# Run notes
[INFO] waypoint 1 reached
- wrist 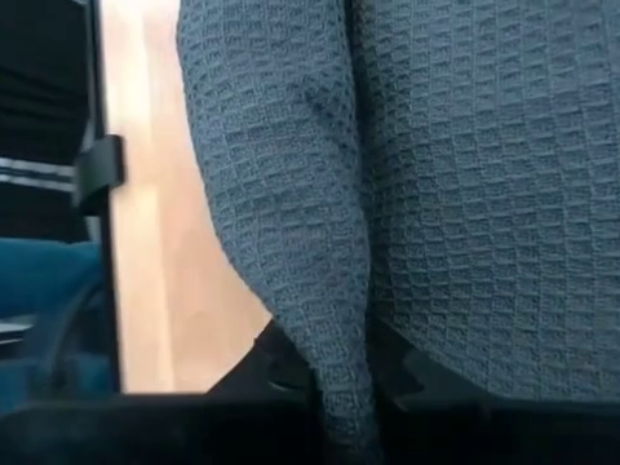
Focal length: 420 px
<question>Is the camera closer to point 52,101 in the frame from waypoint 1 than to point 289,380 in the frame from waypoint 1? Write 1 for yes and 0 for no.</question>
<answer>0</answer>
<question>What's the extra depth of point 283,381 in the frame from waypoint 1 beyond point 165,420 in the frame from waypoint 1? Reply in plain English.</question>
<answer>Point 283,381 in the frame from waypoint 1 is farther by 2.7 centimetres.</answer>
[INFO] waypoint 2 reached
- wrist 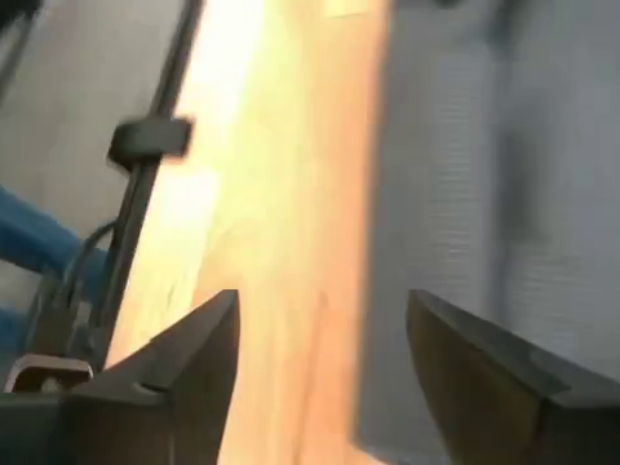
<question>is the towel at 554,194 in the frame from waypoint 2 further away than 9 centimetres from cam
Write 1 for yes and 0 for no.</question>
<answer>1</answer>
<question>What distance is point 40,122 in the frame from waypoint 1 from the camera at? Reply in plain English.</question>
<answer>The camera is 198.6 centimetres from point 40,122 in the frame from waypoint 1.</answer>
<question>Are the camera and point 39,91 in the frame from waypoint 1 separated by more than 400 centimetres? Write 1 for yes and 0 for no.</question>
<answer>0</answer>
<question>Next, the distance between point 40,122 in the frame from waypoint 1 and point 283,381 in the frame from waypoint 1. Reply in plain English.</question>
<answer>Just about 241.1 centimetres.</answer>
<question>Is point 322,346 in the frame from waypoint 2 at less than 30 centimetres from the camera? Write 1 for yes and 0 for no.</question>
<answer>1</answer>
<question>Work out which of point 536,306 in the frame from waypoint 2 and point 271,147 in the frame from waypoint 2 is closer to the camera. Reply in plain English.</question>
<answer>Looks like point 536,306 in the frame from waypoint 2.</answer>
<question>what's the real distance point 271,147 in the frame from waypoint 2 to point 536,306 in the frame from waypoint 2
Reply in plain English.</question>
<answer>Roughly 14.8 centimetres in a straight line.</answer>
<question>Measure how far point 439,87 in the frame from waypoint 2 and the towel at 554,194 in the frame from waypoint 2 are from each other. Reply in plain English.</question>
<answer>Close to 7.6 centimetres.</answer>
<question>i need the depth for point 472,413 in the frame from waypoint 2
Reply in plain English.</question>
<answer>The depth is 7.8 centimetres.</answer>
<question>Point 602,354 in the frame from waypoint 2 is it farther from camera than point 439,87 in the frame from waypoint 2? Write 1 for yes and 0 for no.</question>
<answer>0</answer>
